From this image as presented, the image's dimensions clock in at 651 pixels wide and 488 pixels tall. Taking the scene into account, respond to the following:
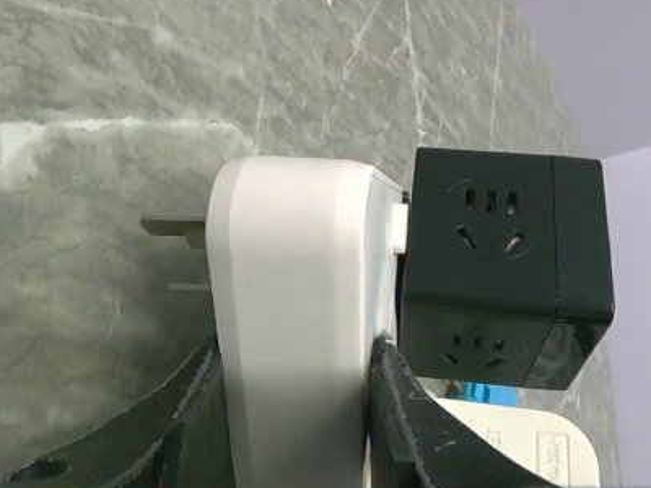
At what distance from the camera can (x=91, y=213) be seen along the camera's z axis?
0.518ft

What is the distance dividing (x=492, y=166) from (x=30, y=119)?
0.132 m

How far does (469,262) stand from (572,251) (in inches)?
1.21

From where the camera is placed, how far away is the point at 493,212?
0.632 ft

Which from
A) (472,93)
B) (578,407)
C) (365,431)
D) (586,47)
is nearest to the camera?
(365,431)

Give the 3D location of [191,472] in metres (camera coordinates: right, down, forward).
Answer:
(-0.016, 0.027, 0.073)

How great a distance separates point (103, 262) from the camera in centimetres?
15.8

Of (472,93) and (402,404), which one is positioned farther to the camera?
(472,93)

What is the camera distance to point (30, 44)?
0.153 meters

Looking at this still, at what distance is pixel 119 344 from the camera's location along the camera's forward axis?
0.514ft

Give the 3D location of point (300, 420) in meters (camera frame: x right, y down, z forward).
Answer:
(-0.004, 0.027, 0.095)

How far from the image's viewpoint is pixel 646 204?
0.811 metres

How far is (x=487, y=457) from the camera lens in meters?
0.083

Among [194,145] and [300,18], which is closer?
[194,145]

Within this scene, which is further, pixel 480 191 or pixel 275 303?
pixel 480 191

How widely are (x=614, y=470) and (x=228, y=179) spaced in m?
0.658

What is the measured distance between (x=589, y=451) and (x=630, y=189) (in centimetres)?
75.0

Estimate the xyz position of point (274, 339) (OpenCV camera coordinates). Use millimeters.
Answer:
(-10, 19, 124)

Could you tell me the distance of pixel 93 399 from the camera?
0.147m

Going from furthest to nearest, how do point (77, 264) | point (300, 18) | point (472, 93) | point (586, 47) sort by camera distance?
point (586, 47) > point (472, 93) > point (300, 18) > point (77, 264)

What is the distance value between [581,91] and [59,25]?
0.718m

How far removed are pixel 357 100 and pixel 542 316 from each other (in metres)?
0.154

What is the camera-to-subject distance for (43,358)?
139 millimetres
